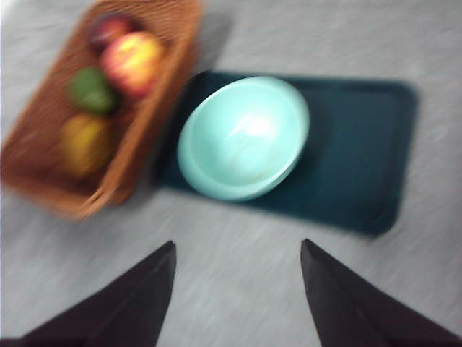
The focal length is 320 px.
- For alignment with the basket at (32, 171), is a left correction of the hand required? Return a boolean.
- True
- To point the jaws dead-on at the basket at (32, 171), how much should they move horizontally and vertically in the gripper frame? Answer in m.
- The sideways and vertical offset from the gripper's axis to the basket at (32, 171) is 0.267 m to the left and 0.082 m down.
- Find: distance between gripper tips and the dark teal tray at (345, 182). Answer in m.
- I estimate 0.222 m.
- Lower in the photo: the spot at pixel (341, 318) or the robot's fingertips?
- The spot at pixel (341, 318) is lower in the photo.
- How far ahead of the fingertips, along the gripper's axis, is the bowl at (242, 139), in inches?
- It's 10.0 in.
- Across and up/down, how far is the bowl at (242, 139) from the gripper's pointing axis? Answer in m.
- The in-plane displacement from the gripper axis to the bowl at (242, 139) amounts to 0.007 m to the right and 0.026 m down.
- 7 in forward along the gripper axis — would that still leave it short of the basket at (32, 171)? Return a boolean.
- True
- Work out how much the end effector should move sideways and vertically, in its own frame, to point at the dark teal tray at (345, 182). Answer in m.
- It's 0.105 m to the right and 0.052 m down in the gripper's frame.
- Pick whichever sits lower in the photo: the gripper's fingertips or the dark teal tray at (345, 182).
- The gripper's fingertips are lower in the photo.
